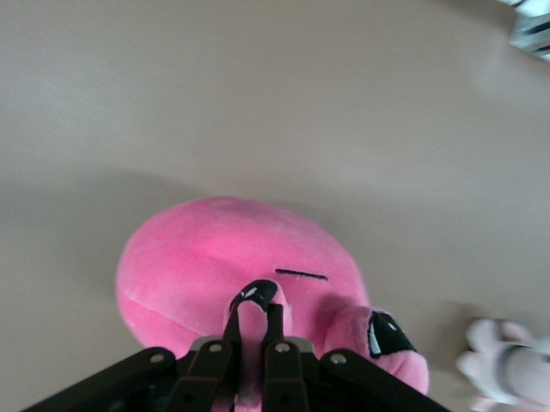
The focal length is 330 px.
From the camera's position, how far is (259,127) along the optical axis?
15.60 inches

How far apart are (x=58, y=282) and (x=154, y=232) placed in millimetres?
247

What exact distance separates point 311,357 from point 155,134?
1.063 ft

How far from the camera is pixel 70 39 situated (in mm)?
337

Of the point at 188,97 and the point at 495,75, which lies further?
the point at 495,75

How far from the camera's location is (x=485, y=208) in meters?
0.491

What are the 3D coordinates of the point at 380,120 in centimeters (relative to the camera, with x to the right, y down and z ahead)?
(13.2, -11.5, 42.8)

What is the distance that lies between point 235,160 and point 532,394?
1.517 ft

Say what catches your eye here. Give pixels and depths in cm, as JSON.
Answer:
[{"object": "pink toy", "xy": [223, 267], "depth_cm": 19.1}]

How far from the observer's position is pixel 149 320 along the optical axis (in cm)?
18.9

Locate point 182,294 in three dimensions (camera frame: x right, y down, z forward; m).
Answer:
(-0.054, 0.048, 0.188)

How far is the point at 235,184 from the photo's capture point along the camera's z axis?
403 millimetres

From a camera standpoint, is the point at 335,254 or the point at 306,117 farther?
the point at 306,117

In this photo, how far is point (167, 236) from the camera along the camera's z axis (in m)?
0.207

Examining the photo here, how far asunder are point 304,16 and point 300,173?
182 mm

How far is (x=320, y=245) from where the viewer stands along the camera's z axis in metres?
0.210

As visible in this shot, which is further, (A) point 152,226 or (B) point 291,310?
(A) point 152,226

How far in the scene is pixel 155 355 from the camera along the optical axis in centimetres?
11.1
